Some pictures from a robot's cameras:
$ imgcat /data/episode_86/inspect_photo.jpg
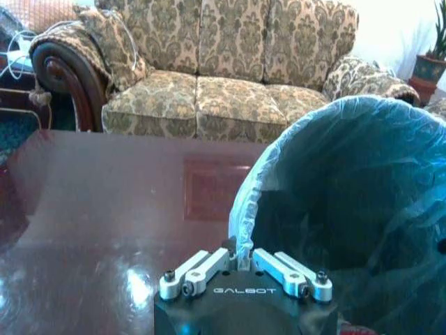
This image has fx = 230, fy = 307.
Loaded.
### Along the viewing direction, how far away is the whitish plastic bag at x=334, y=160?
29.4 centimeters

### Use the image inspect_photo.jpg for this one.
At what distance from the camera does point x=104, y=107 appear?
126.0 centimeters

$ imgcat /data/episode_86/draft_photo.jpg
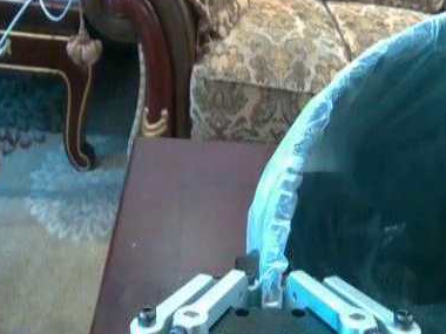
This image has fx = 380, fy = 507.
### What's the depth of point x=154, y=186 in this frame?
68.3 centimeters

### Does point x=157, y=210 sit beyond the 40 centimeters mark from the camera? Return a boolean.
true

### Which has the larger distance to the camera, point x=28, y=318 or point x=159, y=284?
point x=28, y=318

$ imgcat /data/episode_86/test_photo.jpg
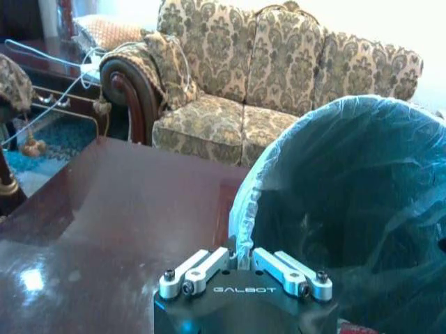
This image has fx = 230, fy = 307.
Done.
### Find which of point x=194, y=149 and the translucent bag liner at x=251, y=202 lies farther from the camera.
point x=194, y=149

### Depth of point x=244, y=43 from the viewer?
171.7 centimeters

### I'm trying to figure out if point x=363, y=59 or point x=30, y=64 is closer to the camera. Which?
point x=30, y=64

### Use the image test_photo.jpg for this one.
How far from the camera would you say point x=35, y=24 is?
199.3 centimeters

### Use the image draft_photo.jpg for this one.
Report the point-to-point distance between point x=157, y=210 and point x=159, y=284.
11.7 centimeters

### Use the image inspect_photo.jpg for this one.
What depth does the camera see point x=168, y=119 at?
129.1 centimeters

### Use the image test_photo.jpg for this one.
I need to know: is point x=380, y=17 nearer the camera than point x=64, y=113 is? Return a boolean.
false

